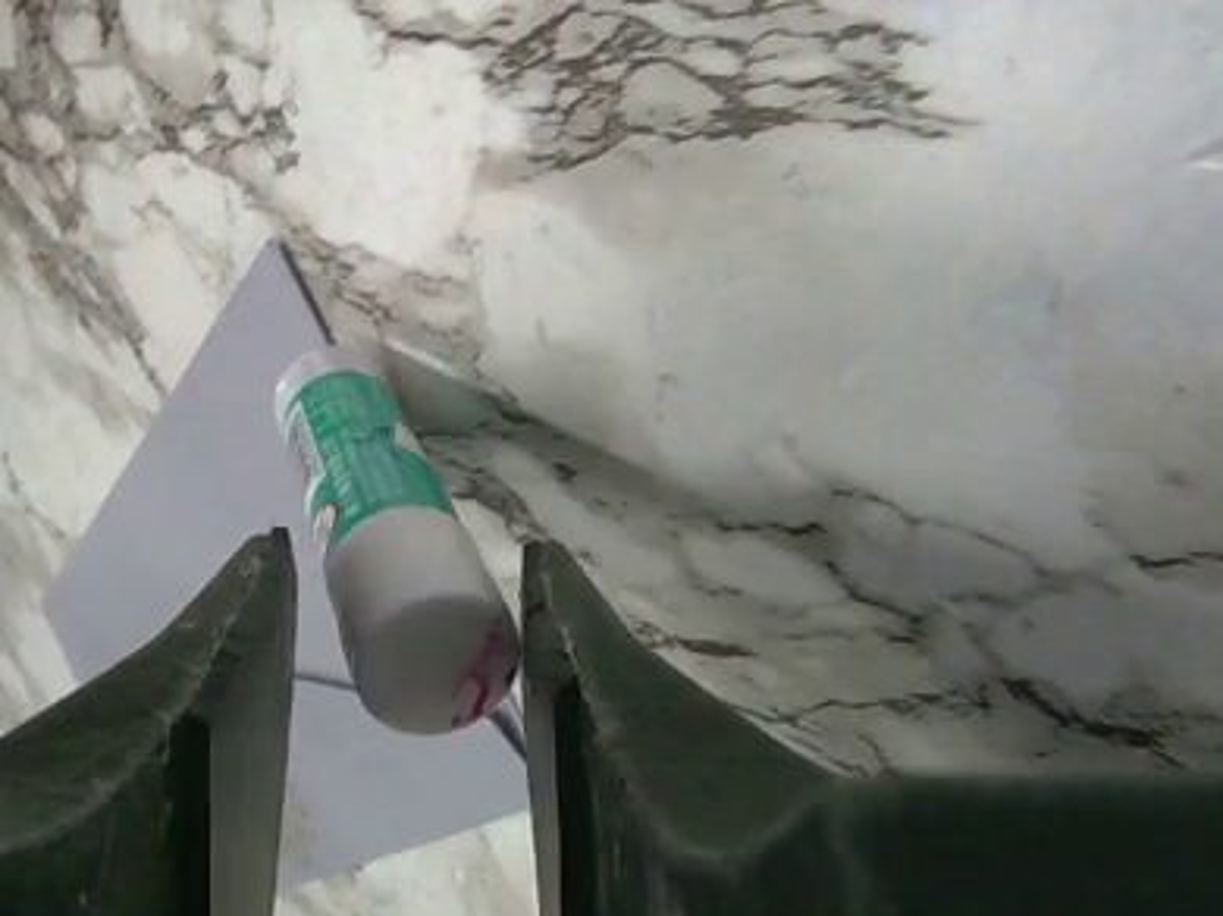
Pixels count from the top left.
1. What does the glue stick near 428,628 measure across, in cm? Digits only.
1.8
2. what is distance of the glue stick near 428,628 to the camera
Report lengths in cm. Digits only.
14.5
